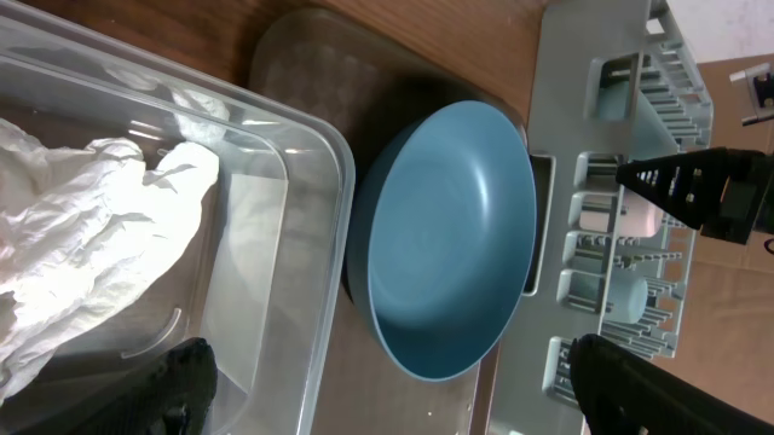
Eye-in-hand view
How far ahead, along the approach direction, is the brown tray at pixel column 331, row 70 from the gripper fingers (m)?
0.188 m forward.

Forward gap along the tool axis between gripper tips and the blue plate at pixel column 442, row 241 (m)?
0.224 m in the pointing direction.

Where does the brown tray at pixel column 331, row 70 sit laterally compared with the fingertips (m)?
Around 0.035 m to the left.

